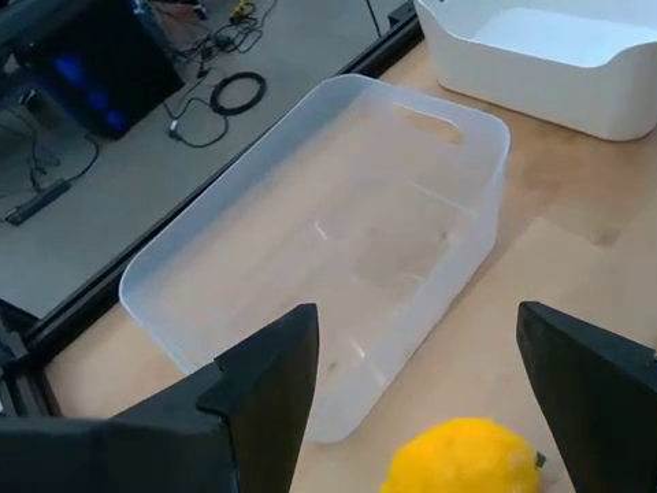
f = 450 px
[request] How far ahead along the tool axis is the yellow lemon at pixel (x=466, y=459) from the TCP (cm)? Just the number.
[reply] 4.6
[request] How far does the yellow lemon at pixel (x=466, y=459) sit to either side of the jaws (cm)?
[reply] 2.8 to the right
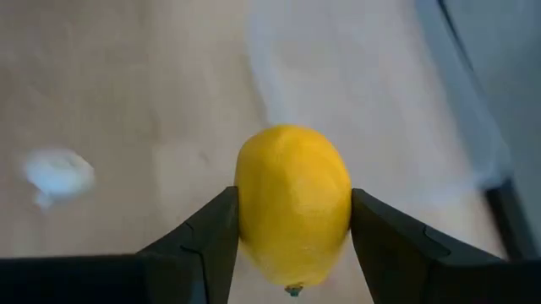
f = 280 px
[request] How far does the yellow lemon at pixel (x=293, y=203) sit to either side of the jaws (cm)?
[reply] 0.4 to the left
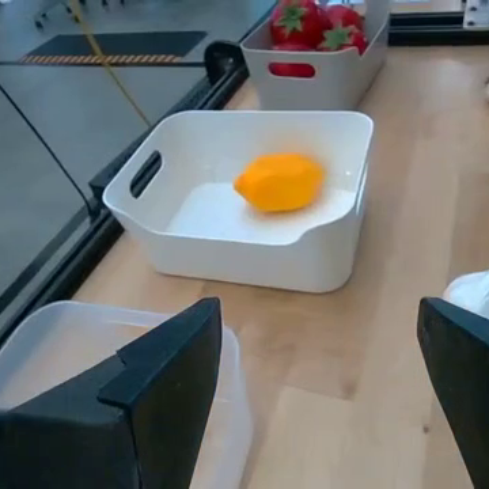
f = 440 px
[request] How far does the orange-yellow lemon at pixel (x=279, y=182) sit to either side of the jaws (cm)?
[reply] 1.4 to the left
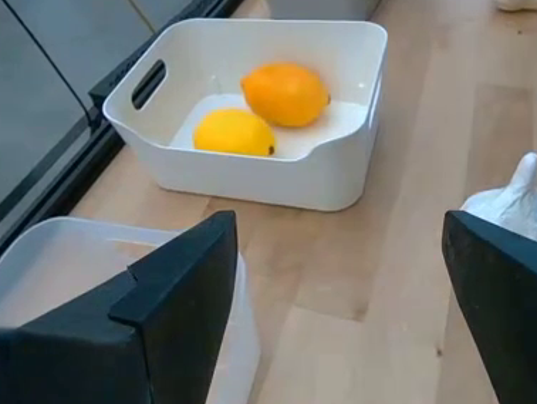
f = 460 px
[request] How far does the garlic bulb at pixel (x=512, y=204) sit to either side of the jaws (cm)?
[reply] 11.4 to the right
